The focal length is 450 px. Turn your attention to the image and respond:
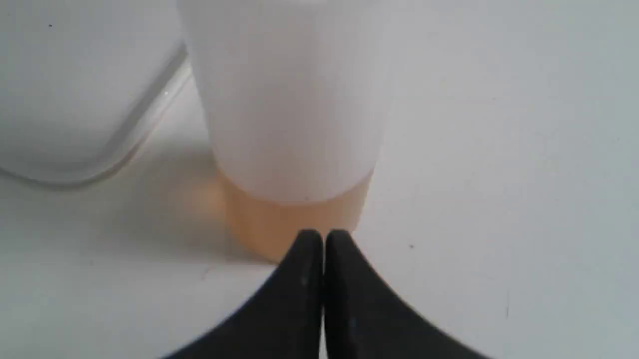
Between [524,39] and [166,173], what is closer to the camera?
[166,173]

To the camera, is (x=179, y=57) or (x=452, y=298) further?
(x=179, y=57)

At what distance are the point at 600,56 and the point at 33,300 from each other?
0.376 m

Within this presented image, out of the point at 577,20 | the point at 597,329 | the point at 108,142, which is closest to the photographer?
the point at 597,329

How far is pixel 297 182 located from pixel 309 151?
1.6 centimetres

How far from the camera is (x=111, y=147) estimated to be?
0.797ft

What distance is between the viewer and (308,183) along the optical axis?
0.152 m

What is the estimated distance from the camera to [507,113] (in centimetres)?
28.3

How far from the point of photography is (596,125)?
0.284 meters

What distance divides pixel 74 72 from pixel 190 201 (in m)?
0.118

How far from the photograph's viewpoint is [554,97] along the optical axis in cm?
29.5

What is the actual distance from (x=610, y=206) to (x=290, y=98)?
216 mm

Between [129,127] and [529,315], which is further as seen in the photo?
[129,127]

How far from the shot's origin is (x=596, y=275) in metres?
0.225

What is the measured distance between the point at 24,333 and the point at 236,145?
13.1 cm

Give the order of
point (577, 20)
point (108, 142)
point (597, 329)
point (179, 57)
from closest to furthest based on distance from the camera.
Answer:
point (597, 329) → point (108, 142) → point (179, 57) → point (577, 20)

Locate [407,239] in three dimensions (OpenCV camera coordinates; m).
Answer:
(0.044, 0.036, 0.227)

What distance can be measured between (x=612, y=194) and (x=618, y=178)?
0.55 inches

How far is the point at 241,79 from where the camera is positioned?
0.120m

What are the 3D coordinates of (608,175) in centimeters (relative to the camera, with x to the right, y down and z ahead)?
(16.8, 0.4, 26.2)

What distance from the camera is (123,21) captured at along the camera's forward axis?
11.83 inches

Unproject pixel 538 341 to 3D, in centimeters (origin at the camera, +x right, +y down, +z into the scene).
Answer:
(9.9, 7.8, 20.4)

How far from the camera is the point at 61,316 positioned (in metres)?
0.193
